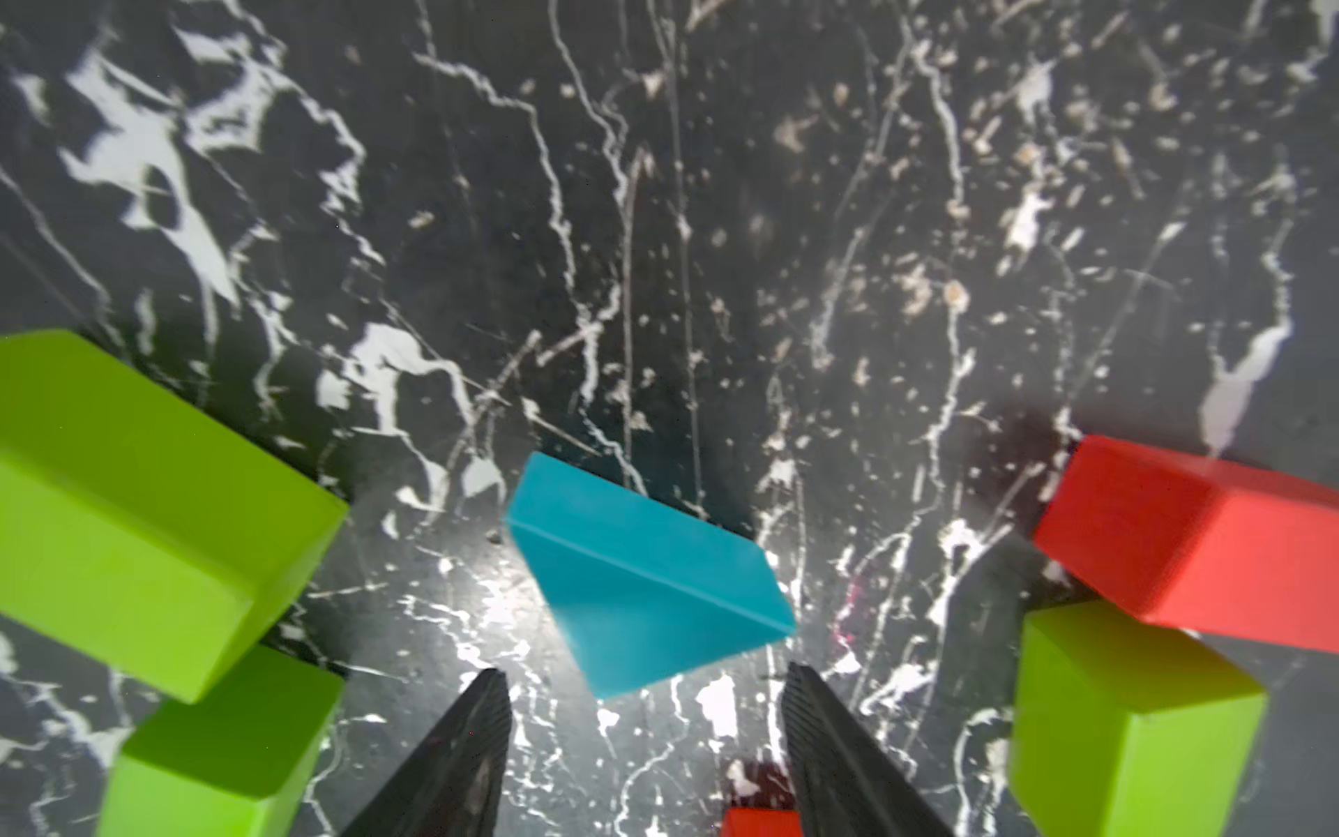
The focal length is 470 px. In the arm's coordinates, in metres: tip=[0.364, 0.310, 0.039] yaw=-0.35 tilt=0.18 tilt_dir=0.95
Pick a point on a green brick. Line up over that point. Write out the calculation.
Green brick: at (164, 536)
Going straight down, the gripper lands at: (652, 605)
Offset right in the picture ≈ -0.080 m
Offset up in the picture ≈ 0.037 m
Picture right, in the arm's axes = (cos(yaw), sin(yaw)) = (cos(-0.35), sin(-0.35)) = (0.939, -0.343)
Picture up, in the arm's axes = (-sin(yaw), cos(yaw)) = (0.343, 0.939)
Move = offset right × picture right + offset up × picture up = -0.080 × (0.939, -0.343) + 0.037 × (0.343, 0.939) = (-0.062, 0.062) m
Goal = tip + move = (0.364, 0.310) + (-0.062, 0.062) = (0.302, 0.372) m
Length of the move = √((-0.062)² + 0.062²) = 0.088 m
Lined up to begin with (within 0.02 m)? 0.088 ≥ 0.02, so no
